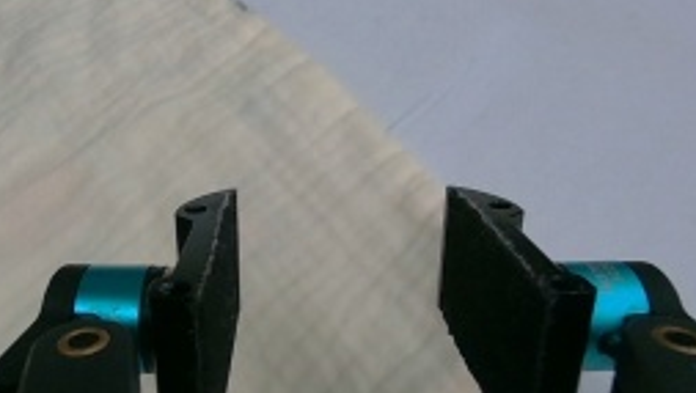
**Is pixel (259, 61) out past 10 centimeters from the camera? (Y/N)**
Y.

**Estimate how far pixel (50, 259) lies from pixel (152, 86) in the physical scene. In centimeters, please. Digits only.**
7.9

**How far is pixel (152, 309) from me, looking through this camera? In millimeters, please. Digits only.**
70

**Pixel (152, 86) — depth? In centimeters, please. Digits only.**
22.4

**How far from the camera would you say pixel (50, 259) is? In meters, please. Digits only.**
0.179

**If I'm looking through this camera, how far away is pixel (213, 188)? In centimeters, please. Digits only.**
19.5

